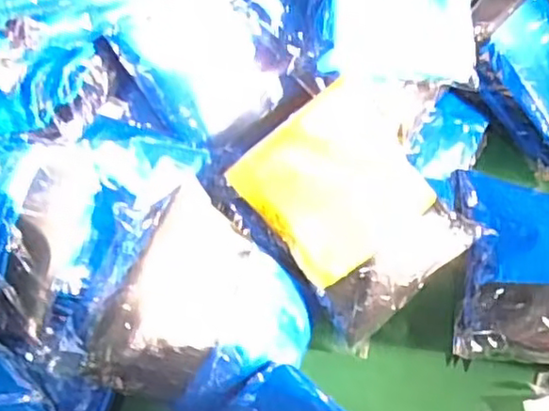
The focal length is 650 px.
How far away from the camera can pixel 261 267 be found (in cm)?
72.6

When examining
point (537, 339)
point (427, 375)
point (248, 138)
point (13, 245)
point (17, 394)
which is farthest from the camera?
point (248, 138)

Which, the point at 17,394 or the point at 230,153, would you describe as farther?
the point at 230,153

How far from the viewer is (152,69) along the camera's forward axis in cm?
80.4

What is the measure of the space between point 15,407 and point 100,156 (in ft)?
0.970

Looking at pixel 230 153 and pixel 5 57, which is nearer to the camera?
pixel 5 57

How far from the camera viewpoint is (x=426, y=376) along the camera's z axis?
786 millimetres

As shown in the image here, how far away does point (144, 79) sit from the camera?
0.813 meters

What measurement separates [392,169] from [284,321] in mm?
223

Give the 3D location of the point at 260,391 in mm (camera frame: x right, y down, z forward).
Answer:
(-14, 191, 676)

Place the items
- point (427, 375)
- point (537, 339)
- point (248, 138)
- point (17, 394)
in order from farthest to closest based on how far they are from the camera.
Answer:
point (248, 138), point (427, 375), point (537, 339), point (17, 394)

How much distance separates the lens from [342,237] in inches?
29.72

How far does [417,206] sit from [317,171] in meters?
0.131

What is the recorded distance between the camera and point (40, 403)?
58.1cm

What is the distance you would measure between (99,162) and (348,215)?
29.0 cm

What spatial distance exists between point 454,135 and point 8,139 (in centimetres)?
56.6

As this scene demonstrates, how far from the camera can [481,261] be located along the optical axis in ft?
2.537

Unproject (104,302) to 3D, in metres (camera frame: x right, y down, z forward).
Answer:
(-0.157, 0.090, 0.630)

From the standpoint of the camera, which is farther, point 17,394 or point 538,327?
point 538,327

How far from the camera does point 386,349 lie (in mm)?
806

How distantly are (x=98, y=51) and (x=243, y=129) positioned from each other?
199mm

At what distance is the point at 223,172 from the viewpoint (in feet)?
2.673

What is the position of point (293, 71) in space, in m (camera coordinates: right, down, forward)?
(0.024, -0.168, 0.826)
